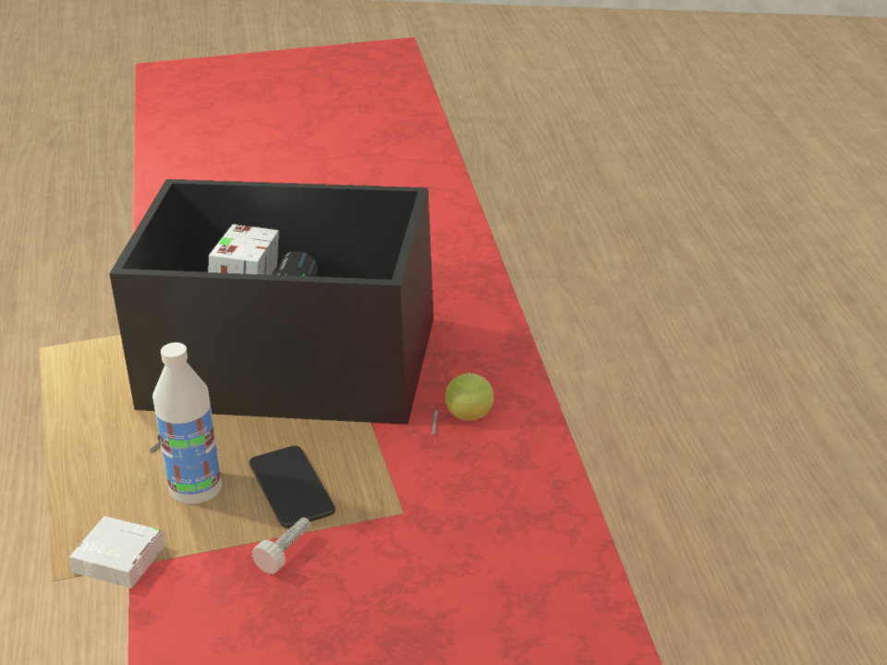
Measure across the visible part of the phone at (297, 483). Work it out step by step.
Actual size ≈ 7.1 cm
Edges: (267, 499), (315, 474)
Size in the image = √((315 - 267)² + (499 - 474)²) = 54 px
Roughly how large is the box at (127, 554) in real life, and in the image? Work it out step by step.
Actual size ≈ 8.8 cm
Edges: (81, 543), (152, 560)
Size in the image = √((152 - 81)² + (560 - 543)²) = 73 px
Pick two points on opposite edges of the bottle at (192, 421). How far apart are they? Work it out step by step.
Actual size ≈ 6.5 cm
Edges: (158, 427), (211, 418)
Size in the image = √((211 - 158)² + (427 - 418)²) = 54 px
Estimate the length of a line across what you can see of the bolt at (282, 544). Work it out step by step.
Actual size ≈ 8.4 cm
Edges: (258, 565), (309, 521)
Size in the image = √((309 - 258)² + (565 - 521)²) = 67 px
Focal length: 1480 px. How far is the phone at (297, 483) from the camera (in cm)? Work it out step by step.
Distance = focal length × actual size / size in the image = 1480 × 7.1 / 54 = 194.6 cm
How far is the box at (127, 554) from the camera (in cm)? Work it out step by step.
Distance = focal length × actual size / size in the image = 1480 × 8.8 / 73 = 178.4 cm
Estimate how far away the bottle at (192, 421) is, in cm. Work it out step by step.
Distance = focal length × actual size / size in the image = 1480 × 6.5 / 54 = 178.1 cm
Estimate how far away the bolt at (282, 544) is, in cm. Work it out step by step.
Distance = focal length × actual size / size in the image = 1480 × 8.4 / 67 = 185.6 cm
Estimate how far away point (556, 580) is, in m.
1.731
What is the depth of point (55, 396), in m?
2.067
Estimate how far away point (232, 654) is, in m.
1.650
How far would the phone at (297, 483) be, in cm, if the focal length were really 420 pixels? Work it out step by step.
Distance = focal length × actual size / size in the image = 420 × 7.1 / 54 = 55.2 cm
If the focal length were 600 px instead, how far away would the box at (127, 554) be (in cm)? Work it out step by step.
Distance = focal length × actual size / size in the image = 600 × 8.8 / 73 = 72.3 cm
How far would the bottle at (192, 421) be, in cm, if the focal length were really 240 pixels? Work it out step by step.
Distance = focal length × actual size / size in the image = 240 × 6.5 / 54 = 28.9 cm
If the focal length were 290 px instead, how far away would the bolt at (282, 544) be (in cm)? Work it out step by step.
Distance = focal length × actual size / size in the image = 290 × 8.4 / 67 = 36.4 cm
